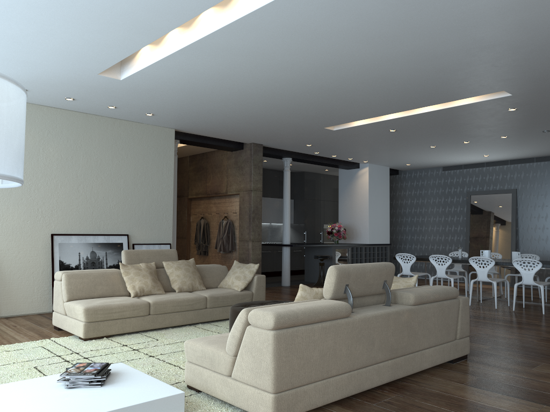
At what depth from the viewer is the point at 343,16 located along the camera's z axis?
3.99 m

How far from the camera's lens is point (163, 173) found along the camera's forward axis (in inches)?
322

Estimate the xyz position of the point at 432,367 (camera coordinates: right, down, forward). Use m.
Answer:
(1.40, 1.44, 4.25)

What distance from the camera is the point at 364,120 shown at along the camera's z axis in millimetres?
7879

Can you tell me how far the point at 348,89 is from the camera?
19.6 feet

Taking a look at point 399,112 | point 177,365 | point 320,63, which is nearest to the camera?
point 177,365

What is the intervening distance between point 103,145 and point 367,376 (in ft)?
18.7

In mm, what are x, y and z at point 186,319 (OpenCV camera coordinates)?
(-1086, 1403, 5854)

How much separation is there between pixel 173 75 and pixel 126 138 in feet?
8.43

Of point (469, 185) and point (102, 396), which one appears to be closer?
point (102, 396)

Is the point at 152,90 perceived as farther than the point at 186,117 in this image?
No

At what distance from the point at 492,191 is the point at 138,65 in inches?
368

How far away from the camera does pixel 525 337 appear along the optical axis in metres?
5.56

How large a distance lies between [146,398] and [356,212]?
10026mm

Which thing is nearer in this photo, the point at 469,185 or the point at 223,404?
the point at 223,404

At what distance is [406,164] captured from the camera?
1230 cm

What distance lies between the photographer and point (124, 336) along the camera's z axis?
209 inches

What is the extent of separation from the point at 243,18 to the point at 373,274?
7.87 ft

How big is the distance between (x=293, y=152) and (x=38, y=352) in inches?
286

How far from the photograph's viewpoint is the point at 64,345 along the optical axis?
4843mm

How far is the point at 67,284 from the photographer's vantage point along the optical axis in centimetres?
548

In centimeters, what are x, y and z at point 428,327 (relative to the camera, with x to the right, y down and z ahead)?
(130, 103, 405)

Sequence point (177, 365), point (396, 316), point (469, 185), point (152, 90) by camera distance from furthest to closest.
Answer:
point (469, 185)
point (152, 90)
point (177, 365)
point (396, 316)
